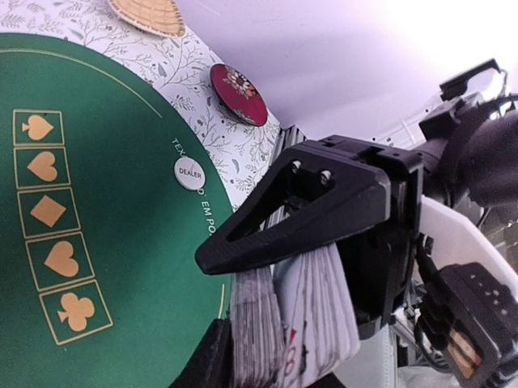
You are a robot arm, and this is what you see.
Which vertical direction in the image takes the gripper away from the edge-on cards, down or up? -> down
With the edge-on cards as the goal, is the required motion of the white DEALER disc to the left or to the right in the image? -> right
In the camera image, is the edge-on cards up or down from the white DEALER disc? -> down
